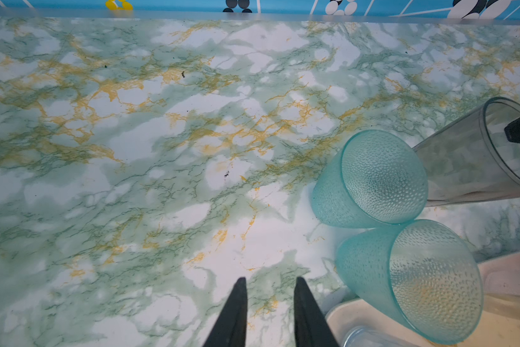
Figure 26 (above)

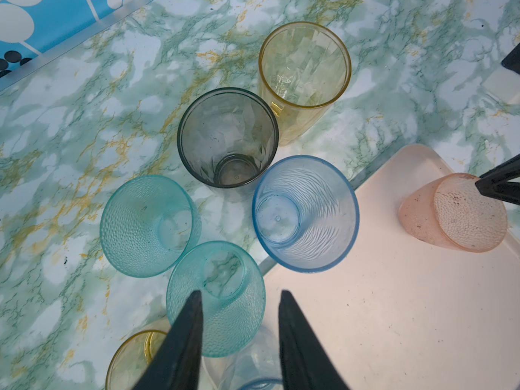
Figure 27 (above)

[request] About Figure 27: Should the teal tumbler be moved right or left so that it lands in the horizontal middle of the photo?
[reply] Right
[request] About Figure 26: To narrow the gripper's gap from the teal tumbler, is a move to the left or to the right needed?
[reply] Right
